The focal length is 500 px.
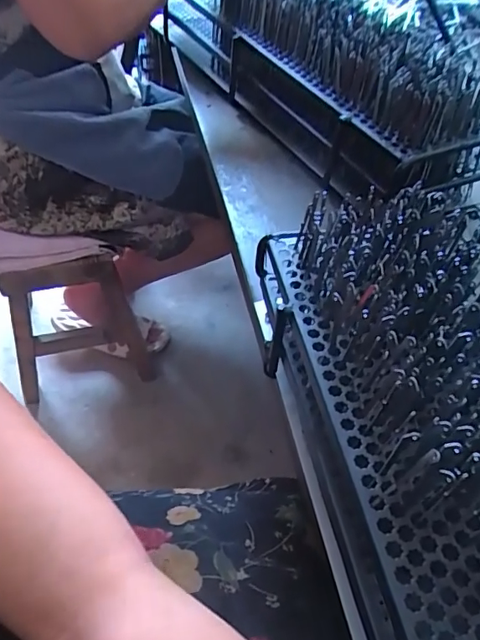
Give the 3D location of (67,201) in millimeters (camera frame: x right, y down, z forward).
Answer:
(-242, -164, 723)

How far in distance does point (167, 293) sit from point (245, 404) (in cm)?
32.4

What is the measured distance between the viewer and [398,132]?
1.627ft

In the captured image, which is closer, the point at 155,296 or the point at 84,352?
the point at 84,352

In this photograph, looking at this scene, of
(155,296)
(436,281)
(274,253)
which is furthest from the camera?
(155,296)

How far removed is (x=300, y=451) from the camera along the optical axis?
1.177 feet

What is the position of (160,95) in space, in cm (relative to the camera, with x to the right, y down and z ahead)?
(-13.8, -38.4, 91.1)

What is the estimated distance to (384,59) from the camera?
0.522m

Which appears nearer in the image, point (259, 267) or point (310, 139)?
point (259, 267)

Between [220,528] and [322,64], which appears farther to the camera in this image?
[322,64]

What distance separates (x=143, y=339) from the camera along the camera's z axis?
102.1cm

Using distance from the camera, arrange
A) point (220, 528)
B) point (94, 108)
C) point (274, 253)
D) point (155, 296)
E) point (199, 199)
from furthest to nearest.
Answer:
point (155, 296) → point (199, 199) → point (94, 108) → point (274, 253) → point (220, 528)

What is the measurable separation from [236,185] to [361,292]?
31.0 cm

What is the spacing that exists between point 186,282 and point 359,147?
0.762m

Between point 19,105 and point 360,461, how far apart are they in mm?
615

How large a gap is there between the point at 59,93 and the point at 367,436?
0.600 m

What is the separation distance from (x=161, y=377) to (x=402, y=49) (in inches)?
28.32

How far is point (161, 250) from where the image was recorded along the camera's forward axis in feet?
2.706

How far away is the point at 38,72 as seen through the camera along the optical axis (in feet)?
2.117

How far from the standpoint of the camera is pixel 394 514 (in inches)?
9.71

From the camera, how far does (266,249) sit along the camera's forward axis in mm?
412

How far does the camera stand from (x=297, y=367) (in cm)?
35.5

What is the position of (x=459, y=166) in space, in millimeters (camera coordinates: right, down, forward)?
(223, -155, 535)
